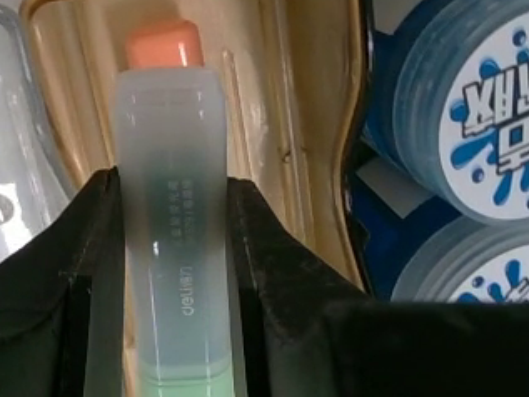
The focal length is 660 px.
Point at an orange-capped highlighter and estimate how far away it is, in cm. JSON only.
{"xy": [164, 47], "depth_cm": 20.4}
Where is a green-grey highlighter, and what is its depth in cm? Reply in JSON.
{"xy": [167, 142], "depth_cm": 13.9}
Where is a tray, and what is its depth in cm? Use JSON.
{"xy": [52, 92], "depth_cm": 21.9}
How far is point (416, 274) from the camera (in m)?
0.19
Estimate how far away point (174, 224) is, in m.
0.15
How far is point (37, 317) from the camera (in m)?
0.07
